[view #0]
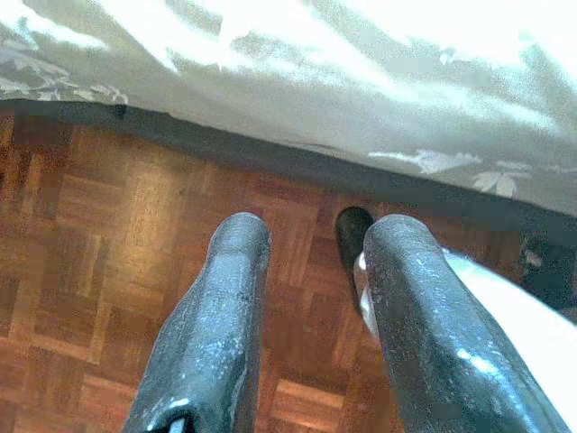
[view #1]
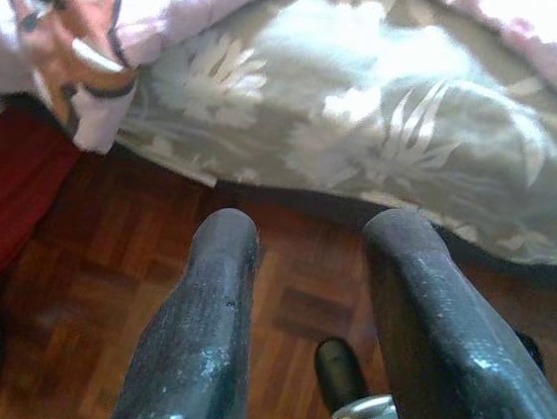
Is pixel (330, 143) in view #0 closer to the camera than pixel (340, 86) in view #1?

No.

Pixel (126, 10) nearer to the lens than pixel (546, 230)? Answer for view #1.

Yes.

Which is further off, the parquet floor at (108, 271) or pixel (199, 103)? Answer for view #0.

parquet floor at (108, 271)

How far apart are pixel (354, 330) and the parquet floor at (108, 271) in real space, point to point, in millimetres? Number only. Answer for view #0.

495

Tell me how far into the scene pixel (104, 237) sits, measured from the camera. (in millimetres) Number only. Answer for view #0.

709

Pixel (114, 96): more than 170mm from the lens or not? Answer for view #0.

Yes.

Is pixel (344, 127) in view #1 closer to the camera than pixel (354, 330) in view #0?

Yes.

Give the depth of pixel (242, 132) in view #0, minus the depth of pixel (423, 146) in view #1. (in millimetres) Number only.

94

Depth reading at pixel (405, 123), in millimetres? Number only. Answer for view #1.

254

